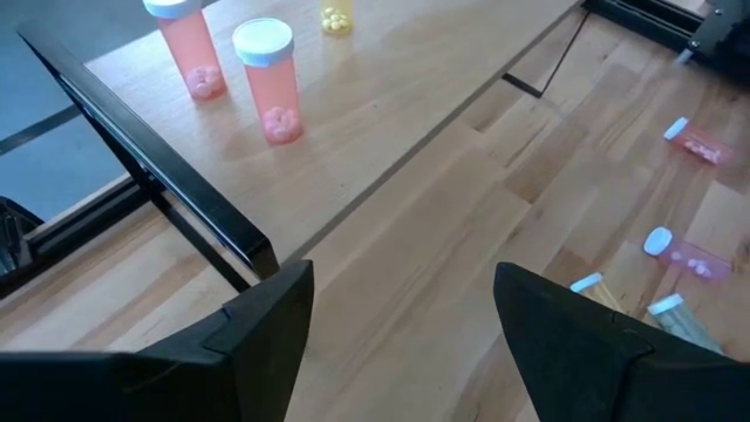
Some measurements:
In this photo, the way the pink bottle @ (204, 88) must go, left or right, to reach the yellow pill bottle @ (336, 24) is right.
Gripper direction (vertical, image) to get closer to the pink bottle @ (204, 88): up.
